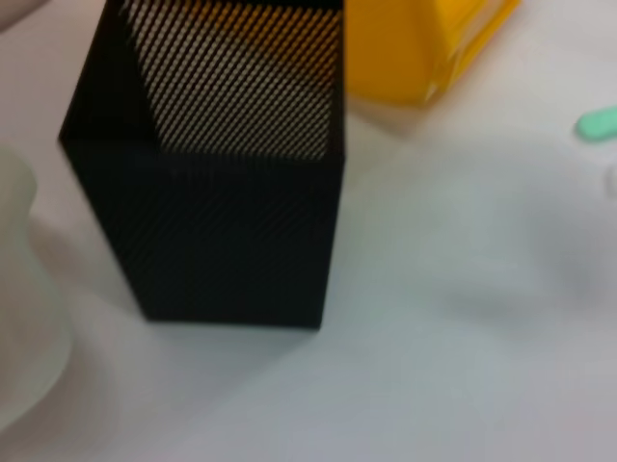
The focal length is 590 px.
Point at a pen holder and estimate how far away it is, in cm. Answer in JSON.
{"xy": [232, 192], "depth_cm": 15.9}
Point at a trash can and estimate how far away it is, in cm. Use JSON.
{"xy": [236, 231], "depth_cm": 17.5}
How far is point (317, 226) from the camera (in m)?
0.170
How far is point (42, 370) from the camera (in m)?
0.179
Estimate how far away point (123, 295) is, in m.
0.242
